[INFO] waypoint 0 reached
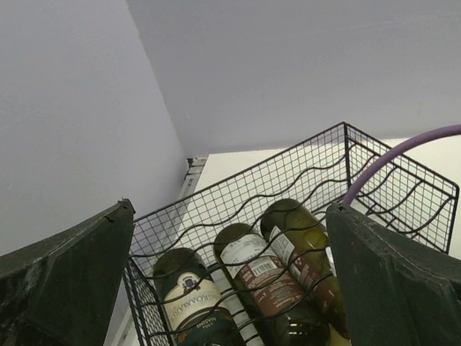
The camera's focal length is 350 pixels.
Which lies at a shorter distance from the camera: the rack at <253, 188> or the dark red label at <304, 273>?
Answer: The dark red label.
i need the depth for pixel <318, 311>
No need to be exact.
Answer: Approximately 39 cm.
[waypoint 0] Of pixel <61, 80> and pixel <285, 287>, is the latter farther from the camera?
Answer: No.
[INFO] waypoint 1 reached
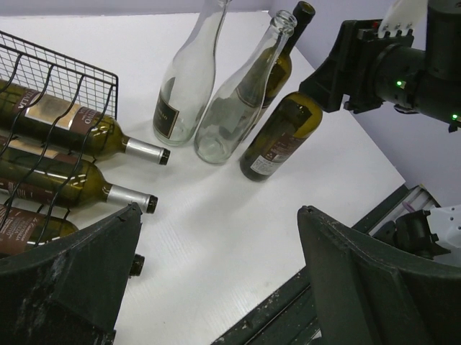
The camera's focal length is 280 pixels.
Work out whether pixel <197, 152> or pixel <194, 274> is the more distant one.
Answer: Pixel <197, 152>.
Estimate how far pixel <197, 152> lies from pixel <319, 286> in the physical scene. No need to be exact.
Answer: Approximately 47 cm.
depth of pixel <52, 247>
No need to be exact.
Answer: Approximately 9 cm.
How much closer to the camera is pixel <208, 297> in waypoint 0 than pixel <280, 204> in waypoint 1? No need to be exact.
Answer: 16 cm.
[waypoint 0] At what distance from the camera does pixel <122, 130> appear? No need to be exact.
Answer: Approximately 60 cm.
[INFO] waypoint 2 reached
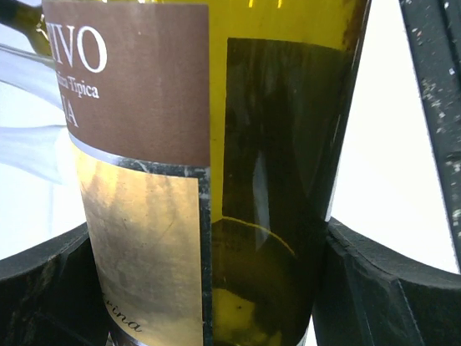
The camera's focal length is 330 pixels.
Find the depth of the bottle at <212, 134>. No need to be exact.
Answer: Approximately 6 cm.
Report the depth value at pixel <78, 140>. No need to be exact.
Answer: Approximately 7 cm.
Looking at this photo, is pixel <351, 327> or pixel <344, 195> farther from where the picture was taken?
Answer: Pixel <344, 195>.
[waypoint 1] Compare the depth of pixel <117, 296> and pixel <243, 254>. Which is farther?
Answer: Pixel <243, 254>.
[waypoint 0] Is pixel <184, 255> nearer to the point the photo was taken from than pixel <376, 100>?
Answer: Yes.
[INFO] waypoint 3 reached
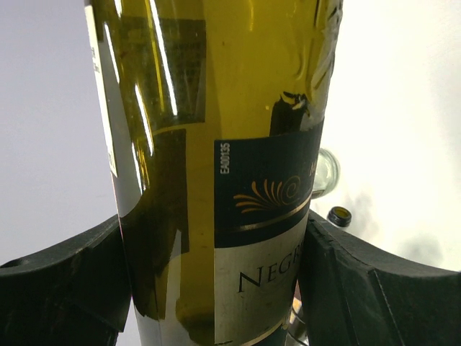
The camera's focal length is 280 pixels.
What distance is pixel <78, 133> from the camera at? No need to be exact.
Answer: Approximately 64 cm.
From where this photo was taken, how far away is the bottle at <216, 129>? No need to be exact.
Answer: Approximately 7 cm.
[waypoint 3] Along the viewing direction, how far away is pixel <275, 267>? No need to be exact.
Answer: Approximately 9 cm.
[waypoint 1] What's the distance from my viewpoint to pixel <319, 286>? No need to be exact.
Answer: Approximately 12 cm.
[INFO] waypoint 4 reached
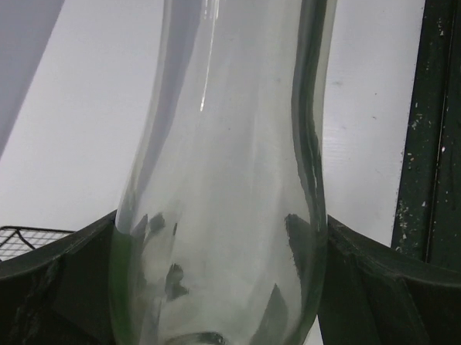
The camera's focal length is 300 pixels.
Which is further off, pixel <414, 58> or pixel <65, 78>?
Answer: Pixel <65, 78>.
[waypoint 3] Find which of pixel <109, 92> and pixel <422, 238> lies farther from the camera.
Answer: Pixel <422, 238>.
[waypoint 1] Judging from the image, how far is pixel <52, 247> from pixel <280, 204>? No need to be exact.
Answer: Approximately 52 cm.
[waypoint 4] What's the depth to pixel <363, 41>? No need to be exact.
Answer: Approximately 39 cm.
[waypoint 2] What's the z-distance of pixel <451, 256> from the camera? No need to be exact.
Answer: Approximately 28 cm.
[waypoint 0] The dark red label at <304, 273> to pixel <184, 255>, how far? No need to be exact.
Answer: Approximately 17 cm.
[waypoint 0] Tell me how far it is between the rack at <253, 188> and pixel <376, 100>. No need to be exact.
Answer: Approximately 30 cm.
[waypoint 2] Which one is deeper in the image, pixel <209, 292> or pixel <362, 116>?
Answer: Pixel <362, 116>.
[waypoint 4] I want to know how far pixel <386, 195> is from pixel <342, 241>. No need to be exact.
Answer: Approximately 27 cm.
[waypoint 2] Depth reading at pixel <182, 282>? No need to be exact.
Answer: Approximately 7 cm.
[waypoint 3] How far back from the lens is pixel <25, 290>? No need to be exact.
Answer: Approximately 6 cm.
